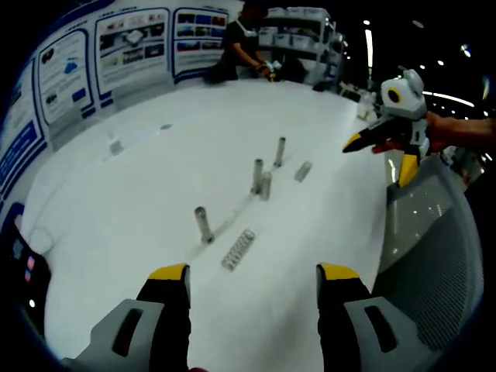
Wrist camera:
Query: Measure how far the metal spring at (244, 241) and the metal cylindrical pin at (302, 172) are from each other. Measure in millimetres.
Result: 168
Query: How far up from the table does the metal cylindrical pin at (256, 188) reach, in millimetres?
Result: 57
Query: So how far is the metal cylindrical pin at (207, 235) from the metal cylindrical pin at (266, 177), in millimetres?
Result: 134
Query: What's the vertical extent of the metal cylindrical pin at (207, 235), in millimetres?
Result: 58
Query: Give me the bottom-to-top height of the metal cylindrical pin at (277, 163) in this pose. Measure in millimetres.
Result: 56
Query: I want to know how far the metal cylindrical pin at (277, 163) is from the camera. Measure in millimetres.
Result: 308
